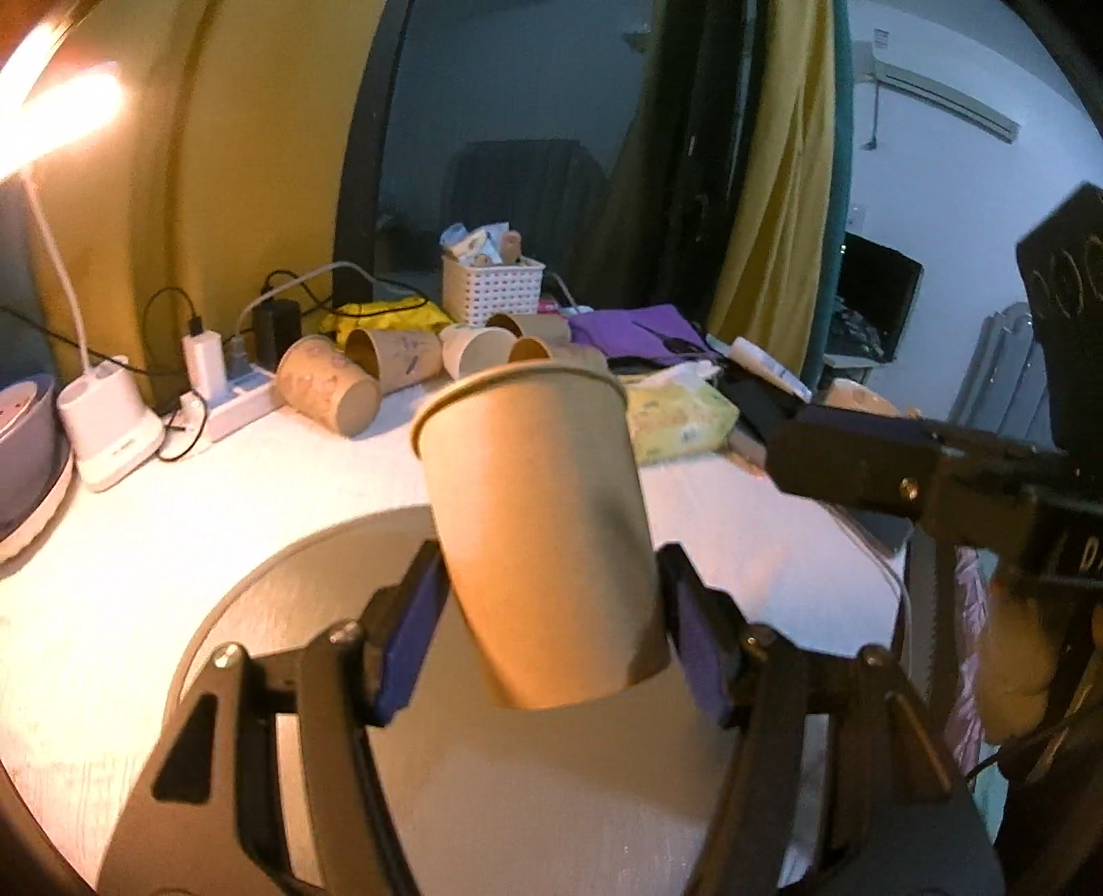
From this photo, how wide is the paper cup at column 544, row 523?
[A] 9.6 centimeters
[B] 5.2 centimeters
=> [B]
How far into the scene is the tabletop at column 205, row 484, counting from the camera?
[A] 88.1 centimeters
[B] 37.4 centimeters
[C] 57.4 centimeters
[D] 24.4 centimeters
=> [D]
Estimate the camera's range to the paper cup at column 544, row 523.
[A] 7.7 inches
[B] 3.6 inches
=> [B]
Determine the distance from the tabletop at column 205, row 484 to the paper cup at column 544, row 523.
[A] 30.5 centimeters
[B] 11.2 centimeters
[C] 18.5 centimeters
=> [A]
